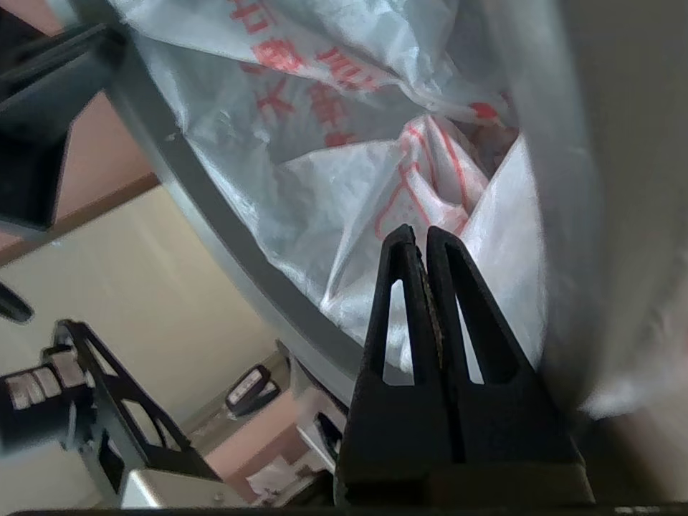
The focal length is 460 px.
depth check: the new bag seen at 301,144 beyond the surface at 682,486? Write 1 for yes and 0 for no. 0
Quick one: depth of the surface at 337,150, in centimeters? 22.3 centimeters from the camera.
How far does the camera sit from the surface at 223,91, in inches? Roughly 9.2 inches.
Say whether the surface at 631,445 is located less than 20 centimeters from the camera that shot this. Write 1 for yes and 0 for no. 0
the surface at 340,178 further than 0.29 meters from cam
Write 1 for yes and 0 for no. 0
